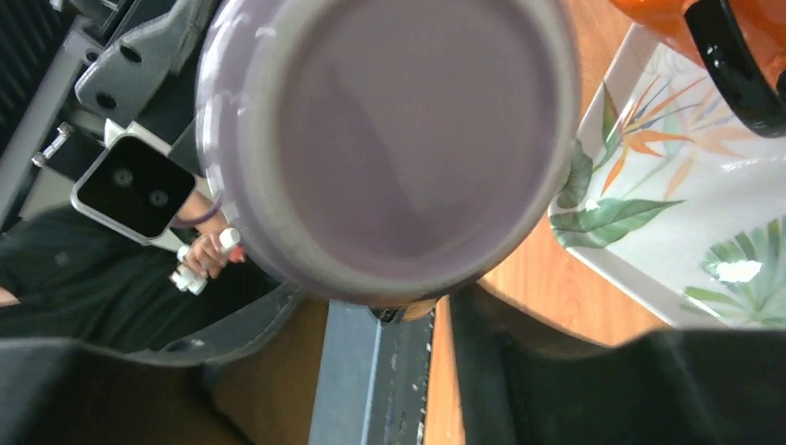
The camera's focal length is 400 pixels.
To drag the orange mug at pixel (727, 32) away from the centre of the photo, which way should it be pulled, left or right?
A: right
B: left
A: right
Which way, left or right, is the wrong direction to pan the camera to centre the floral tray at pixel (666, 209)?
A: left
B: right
A: left
